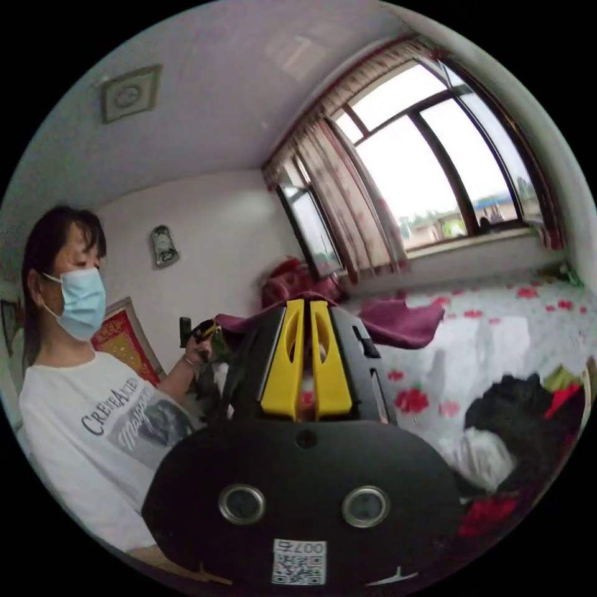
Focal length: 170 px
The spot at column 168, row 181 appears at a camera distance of 6.0 feet.
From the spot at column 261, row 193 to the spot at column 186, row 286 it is 6.6 feet.
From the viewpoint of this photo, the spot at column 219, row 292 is 7.6 feet away.
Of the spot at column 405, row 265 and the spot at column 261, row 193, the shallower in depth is the spot at column 405, row 265.
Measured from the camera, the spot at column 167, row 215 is 6.2 feet away.
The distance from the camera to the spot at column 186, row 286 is 6.8 feet.
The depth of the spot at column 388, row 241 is 6.1 feet.
